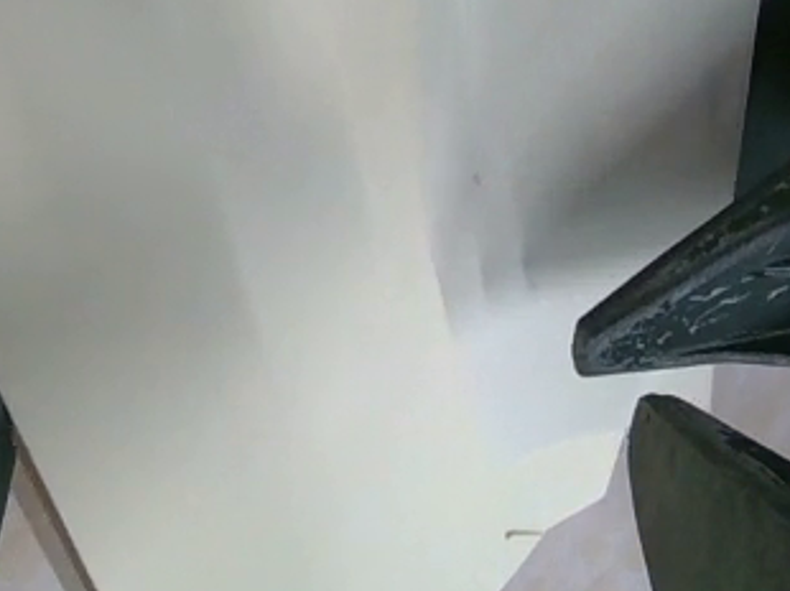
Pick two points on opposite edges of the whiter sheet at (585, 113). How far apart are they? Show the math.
True size ≈ 5.8 cm
Opposite edges: (434, 126), (742, 101)
Size in pixels = √((742 - 434)² + (126 - 101)²) = 309 px
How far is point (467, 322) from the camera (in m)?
0.222
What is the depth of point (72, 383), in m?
0.160
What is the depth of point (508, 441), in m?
0.249
